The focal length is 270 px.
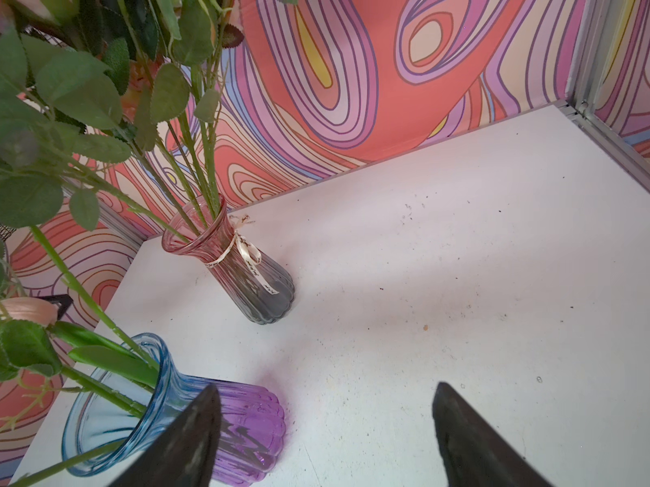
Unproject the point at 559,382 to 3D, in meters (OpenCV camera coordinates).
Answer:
(0.248, 0.138, 0.292)

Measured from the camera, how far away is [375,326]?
407mm

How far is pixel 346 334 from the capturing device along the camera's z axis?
1.372 ft

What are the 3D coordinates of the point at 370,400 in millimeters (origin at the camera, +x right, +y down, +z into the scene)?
(58, 189, 352)

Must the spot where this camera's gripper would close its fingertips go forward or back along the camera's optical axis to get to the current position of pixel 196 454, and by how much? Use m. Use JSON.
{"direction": "back", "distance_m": 0.018}

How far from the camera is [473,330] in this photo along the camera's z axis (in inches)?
13.88

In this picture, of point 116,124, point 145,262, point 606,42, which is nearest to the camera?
point 116,124

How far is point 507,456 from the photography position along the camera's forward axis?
63 millimetres

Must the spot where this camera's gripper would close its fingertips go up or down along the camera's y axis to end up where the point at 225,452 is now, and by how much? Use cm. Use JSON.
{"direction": "down", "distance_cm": 15.6}

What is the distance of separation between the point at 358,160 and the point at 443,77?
0.233 metres

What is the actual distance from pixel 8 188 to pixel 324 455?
1.245 feet

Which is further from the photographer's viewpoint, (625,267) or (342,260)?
(342,260)

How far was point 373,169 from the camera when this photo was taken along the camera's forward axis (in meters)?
0.625

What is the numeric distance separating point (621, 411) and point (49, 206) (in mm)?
507

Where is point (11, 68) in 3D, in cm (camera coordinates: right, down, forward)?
(-20.1, -10.6, 17.2)

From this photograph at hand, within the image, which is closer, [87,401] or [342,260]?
[87,401]

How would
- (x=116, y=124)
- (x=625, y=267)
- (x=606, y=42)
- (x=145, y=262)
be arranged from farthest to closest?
(x=145, y=262)
(x=606, y=42)
(x=625, y=267)
(x=116, y=124)

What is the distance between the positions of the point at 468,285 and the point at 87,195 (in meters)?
0.433

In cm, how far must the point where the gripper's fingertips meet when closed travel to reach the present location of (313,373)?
33.4

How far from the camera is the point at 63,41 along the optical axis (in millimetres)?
202

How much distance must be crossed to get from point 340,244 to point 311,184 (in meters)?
0.249

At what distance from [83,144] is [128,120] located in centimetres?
4.1

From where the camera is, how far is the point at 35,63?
0.179 m

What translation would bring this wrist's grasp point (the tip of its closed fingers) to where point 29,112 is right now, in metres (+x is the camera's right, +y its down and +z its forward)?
(-0.192, -0.131, 0.082)

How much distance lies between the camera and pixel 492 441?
67 millimetres

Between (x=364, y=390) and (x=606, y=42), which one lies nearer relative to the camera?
(x=364, y=390)

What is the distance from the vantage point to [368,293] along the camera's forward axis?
443 mm
